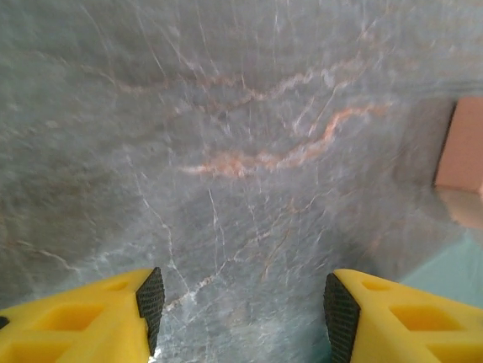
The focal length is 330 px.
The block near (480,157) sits 31.4cm from the gripper's fingertips.
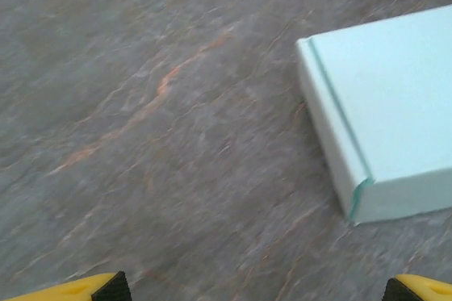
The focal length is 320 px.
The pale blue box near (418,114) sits 10.7cm from the gripper's fingertips.
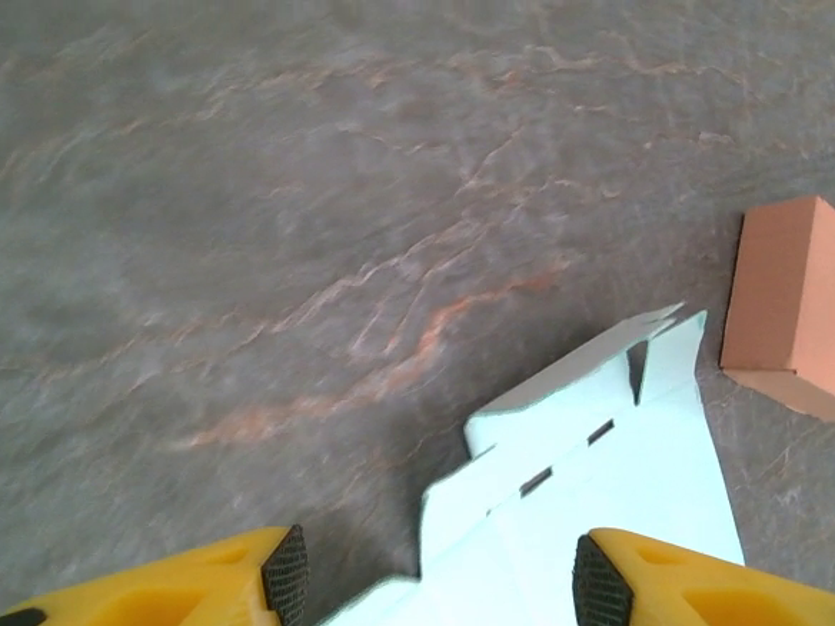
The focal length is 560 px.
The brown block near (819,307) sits 31.1cm from the gripper's fingertips.
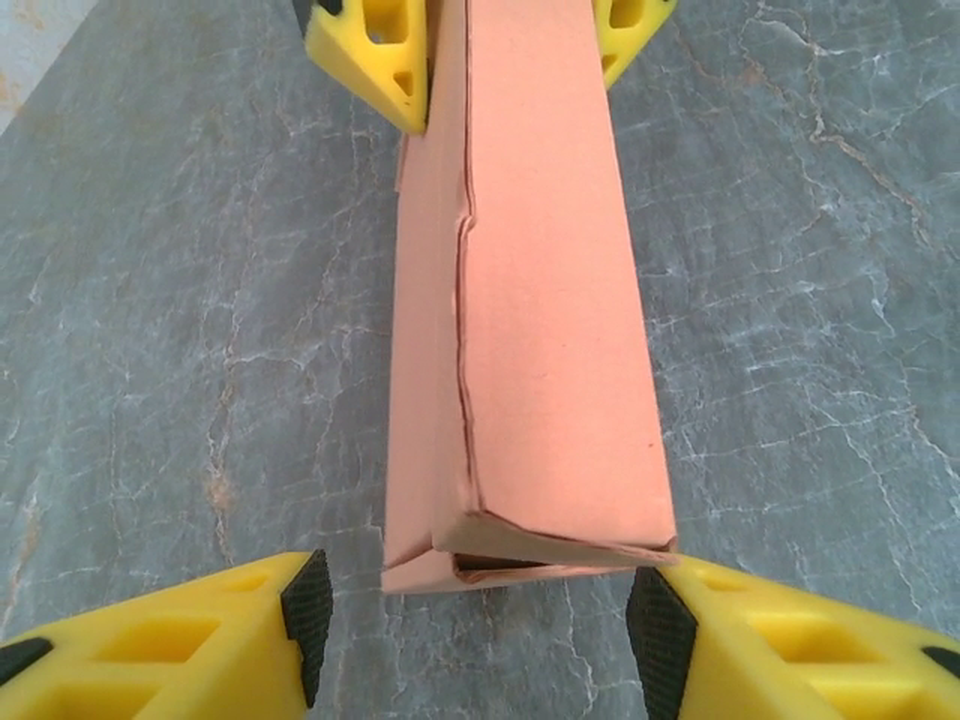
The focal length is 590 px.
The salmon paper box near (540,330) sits 4.1cm from the gripper's fingertips.
